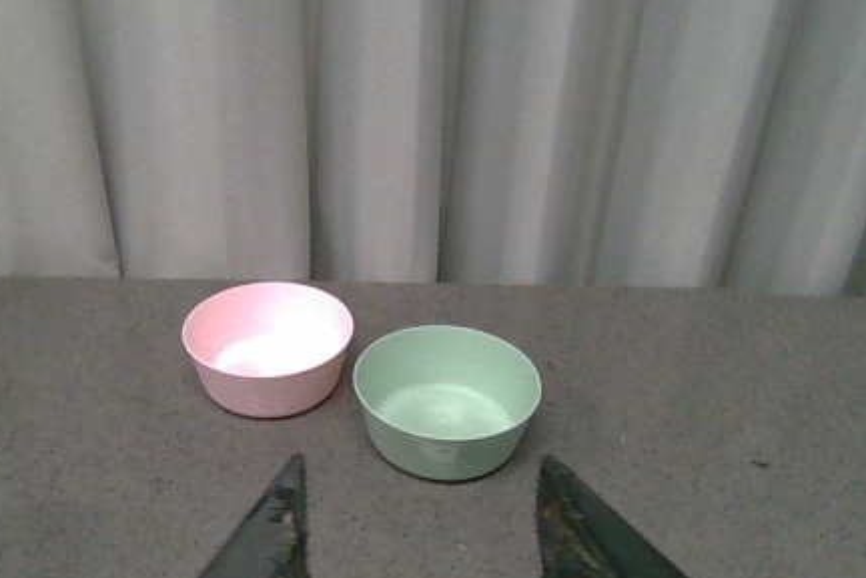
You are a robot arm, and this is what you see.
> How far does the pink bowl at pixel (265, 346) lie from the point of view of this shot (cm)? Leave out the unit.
60.9
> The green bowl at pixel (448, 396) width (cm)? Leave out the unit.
11.3
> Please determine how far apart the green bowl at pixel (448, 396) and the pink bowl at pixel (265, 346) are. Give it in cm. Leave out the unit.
14.5
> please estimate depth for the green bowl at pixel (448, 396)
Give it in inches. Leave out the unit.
22.0
